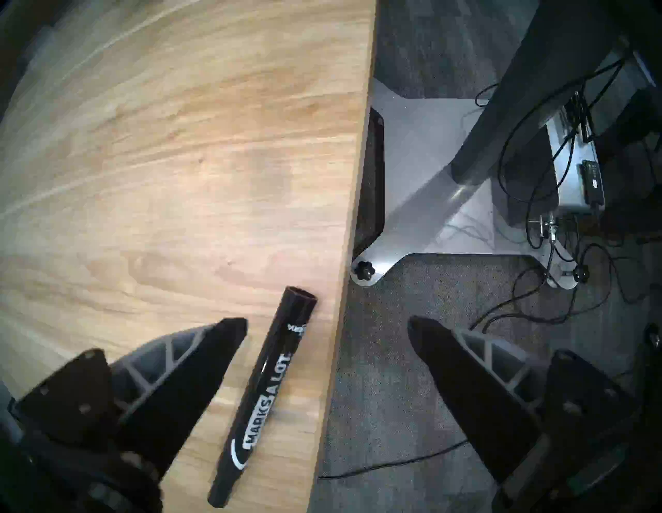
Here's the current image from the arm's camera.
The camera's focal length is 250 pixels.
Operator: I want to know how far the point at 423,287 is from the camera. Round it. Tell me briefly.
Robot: It's about 84 cm away.
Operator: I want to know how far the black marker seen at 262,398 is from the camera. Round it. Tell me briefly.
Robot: It's about 13 cm away.
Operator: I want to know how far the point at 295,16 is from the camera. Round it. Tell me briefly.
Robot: It's about 17 cm away.
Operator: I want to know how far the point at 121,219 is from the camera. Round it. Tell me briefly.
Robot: It's about 18 cm away.
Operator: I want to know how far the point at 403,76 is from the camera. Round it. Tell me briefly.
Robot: It's about 91 cm away.
